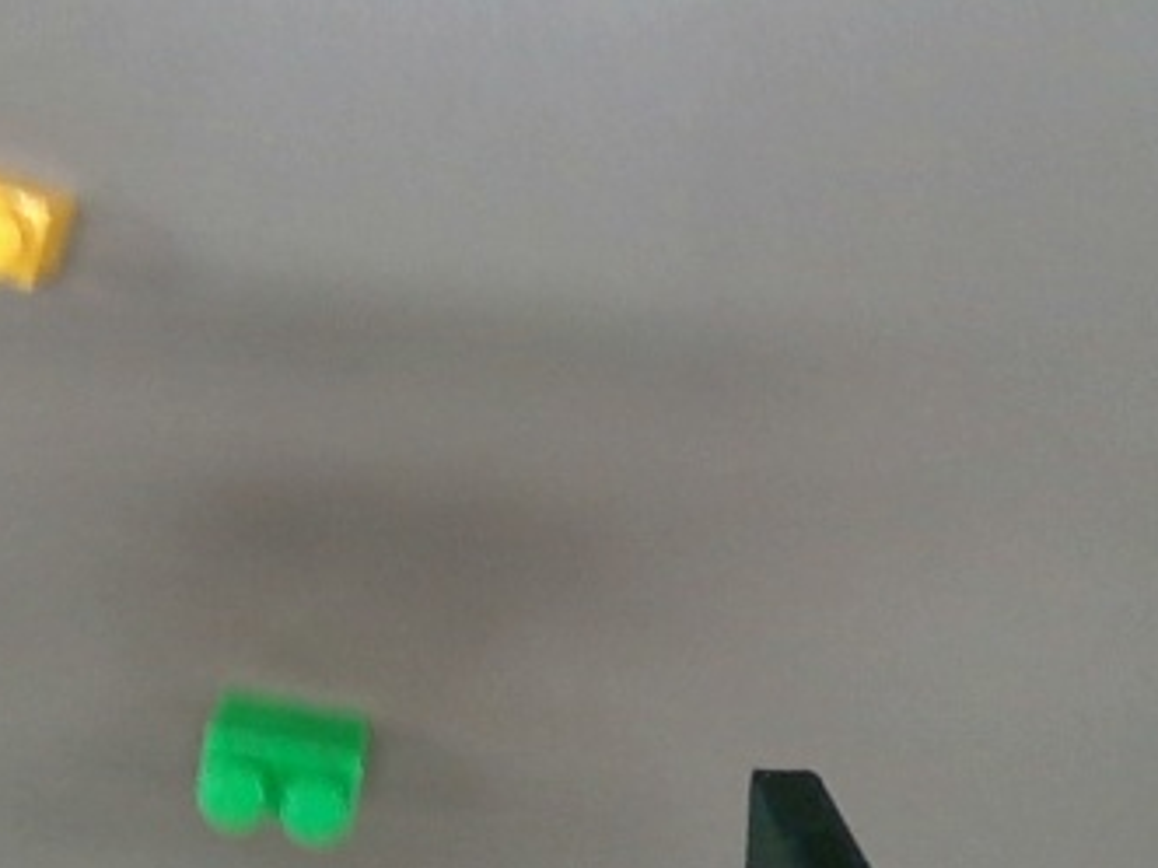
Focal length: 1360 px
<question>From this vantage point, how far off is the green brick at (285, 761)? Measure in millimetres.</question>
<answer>535mm</answer>
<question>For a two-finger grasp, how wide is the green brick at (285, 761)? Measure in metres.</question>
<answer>0.063m</answer>
